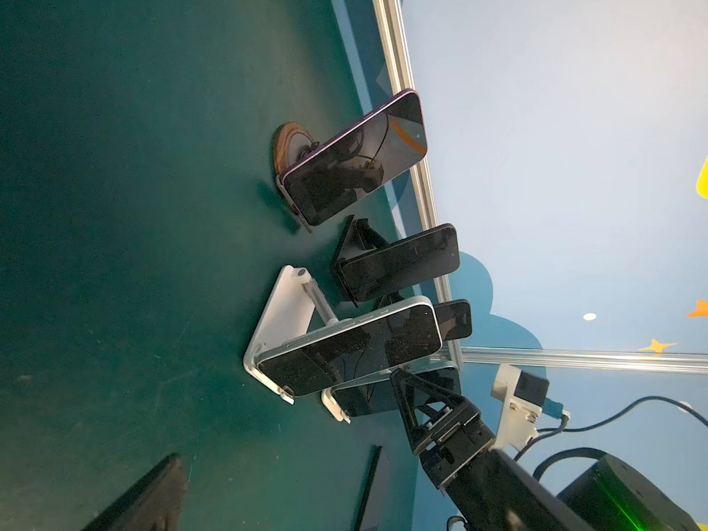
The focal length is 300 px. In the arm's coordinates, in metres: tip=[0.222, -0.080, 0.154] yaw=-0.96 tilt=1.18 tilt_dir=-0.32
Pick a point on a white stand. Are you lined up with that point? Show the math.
White stand: pixel (298, 297)
Going straight down, the gripper lands at: (104, 398)
Gap right in the picture ≈ 0.163 m
Gap up in the picture ≈ 0.060 m
Picture right, in the arm's axes = (cos(yaw), sin(yaw)) = (cos(-0.96), sin(-0.96)) = (0.574, -0.819)
Picture up, in the arm's axes = (-sin(yaw), cos(yaw)) = (0.819, 0.574)
Move = gap right × picture right + gap up × picture up = 0.163 × (0.574, -0.819) + 0.060 × (0.819, 0.574) = (0.143, -0.099) m
Goal = tip + move = (0.222, -0.080) + (0.143, -0.099) = (0.365, -0.179) m
Distance to move = √(0.143² + (-0.099)²) = 0.174 m
Lined up (within 0.02 m)? 0.174 ≥ 0.02, so no
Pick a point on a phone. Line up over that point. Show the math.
Phone: pixel (381, 146)
Going straight down, the gripper lands at: (104, 398)
Gap right in the picture ≈ 0.162 m
Gap up in the picture ≈ 0.188 m
Picture right, in the arm's axes = (cos(yaw), sin(yaw)) = (cos(-0.96), sin(-0.96)) = (0.574, -0.819)
Picture up, in the arm's axes = (-sin(yaw), cos(yaw)) = (0.819, 0.574)
Move = gap right × picture right + gap up × picture up = 0.162 × (0.574, -0.819) + 0.188 × (0.819, 0.574) = (0.247, -0.025) m
Goal = tip + move = (0.222, -0.080) + (0.247, -0.025) = (0.469, -0.105) m
Distance to move = √(0.247² + (-0.025)²) = 0.248 m
Already lined up (within 0.02 m)? 0.248 ≥ 0.02, so no
